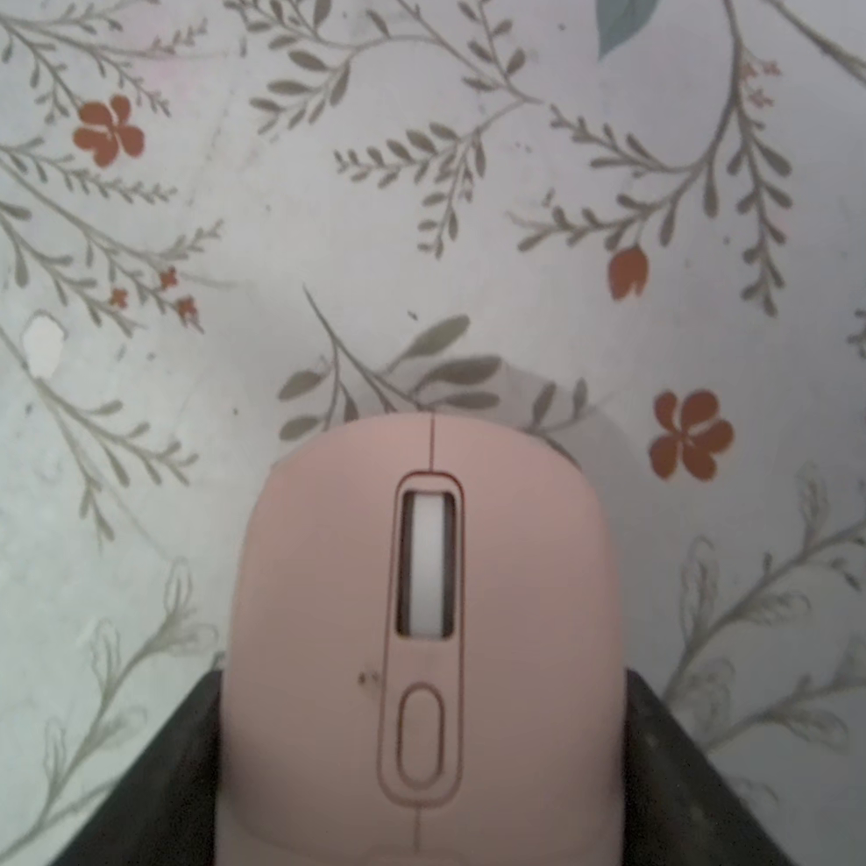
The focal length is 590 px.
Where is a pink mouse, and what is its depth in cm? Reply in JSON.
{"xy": [424, 641], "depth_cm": 8.8}
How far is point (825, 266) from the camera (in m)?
0.118
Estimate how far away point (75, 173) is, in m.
0.120
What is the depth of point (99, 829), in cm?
6.4
